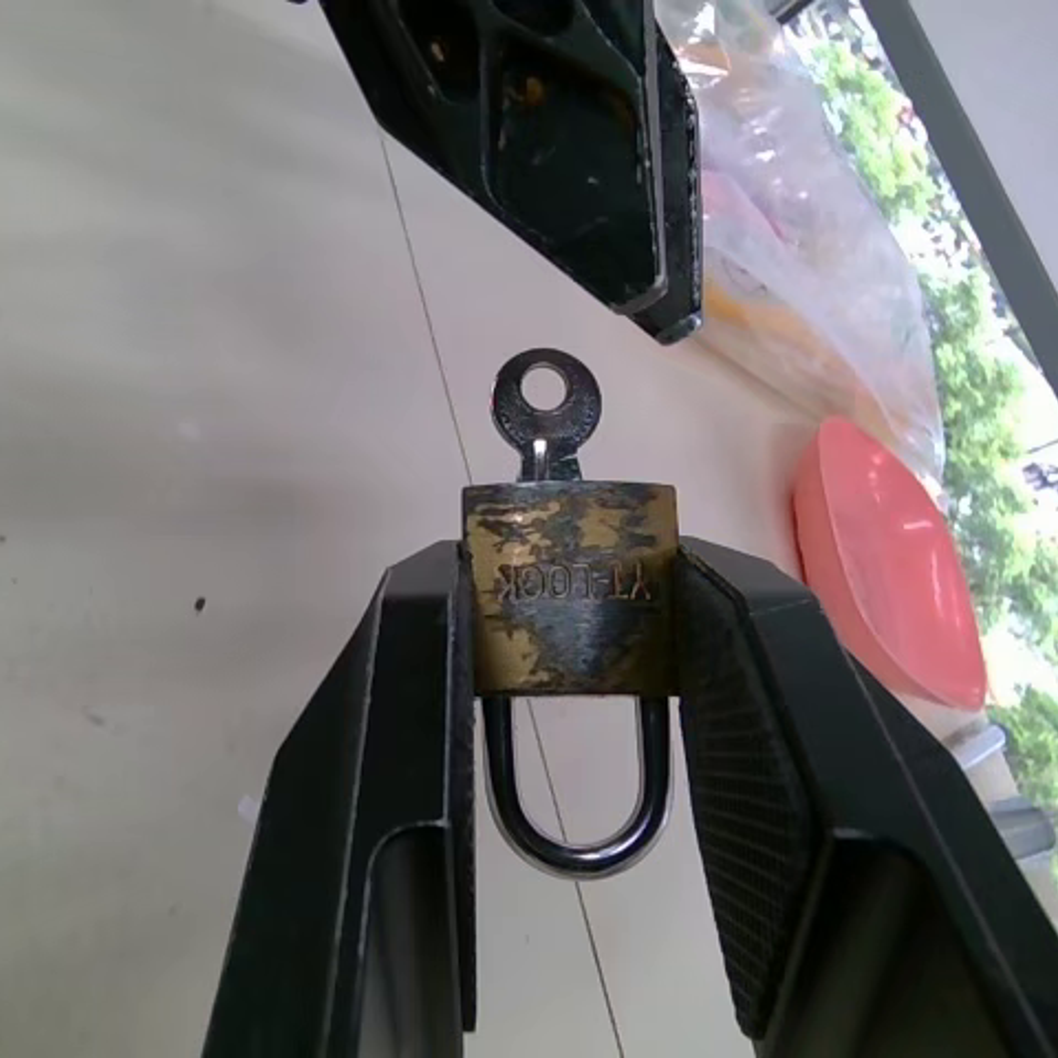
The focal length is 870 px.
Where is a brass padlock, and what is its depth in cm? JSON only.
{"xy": [571, 556], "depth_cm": 9.5}
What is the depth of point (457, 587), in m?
0.084
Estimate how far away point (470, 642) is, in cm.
9.3
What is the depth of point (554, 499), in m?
0.096
